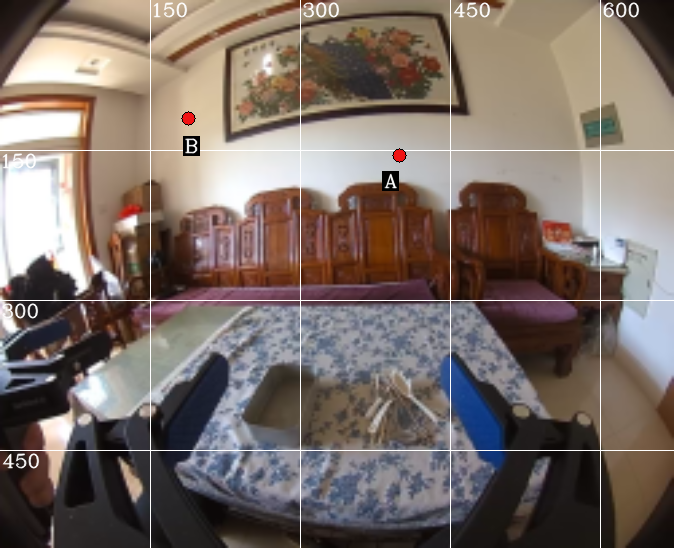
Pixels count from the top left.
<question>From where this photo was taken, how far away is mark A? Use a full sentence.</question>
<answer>As far as I can tell, mark A is 1.54 metres from the camera.</answer>
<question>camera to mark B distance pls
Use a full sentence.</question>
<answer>From the lens, mark B is about 1.70 metres away.</answer>
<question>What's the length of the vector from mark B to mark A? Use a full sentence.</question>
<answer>As the crow flies, mark B to mark A is 1.86 metres.</answer>
